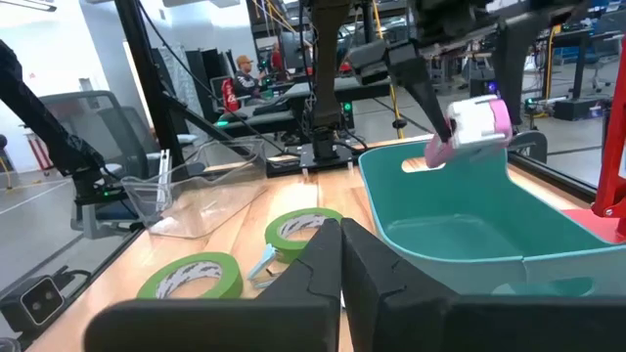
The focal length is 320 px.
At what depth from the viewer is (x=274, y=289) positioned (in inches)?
2.39

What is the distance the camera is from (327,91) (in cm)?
66.5

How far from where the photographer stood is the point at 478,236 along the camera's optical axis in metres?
0.407

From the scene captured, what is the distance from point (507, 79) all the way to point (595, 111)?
4.572 m

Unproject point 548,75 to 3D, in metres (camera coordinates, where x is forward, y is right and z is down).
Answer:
(3.860, 2.907, -1.259)

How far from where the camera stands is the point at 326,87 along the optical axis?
657mm

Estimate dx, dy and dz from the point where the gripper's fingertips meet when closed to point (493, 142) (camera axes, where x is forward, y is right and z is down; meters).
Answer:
(0.135, 0.130, -0.046)

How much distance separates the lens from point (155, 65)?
2.295ft

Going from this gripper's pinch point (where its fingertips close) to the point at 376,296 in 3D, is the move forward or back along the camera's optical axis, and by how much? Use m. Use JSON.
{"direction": "back", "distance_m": 0.044}

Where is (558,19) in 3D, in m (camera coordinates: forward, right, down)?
(0.255, 0.201, -0.129)

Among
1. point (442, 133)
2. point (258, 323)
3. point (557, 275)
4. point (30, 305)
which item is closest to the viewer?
point (258, 323)

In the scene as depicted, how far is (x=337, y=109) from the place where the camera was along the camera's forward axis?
701mm

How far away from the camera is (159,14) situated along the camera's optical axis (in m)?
4.575

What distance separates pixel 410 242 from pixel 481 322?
0.410 m

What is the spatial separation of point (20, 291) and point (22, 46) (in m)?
4.961

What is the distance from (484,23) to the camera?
25.3 cm

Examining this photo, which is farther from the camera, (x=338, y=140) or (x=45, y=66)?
(x=45, y=66)

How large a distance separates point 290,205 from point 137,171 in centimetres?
178.3

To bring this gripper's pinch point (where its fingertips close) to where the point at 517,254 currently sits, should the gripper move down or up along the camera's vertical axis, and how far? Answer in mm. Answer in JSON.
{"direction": "down", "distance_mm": 66}

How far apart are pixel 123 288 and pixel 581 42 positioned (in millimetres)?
4859

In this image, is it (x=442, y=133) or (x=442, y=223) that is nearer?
(x=442, y=133)

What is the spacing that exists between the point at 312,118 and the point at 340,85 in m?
0.615

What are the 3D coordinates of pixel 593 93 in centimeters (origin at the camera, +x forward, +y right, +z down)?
(384.6, 344.5, -103.8)

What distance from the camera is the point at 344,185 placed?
2.161ft

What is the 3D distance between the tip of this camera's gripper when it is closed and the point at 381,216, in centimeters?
36.4

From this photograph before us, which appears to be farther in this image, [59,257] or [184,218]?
[59,257]

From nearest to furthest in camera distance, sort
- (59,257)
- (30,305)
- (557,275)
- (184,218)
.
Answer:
(557,275) → (30,305) → (184,218) → (59,257)
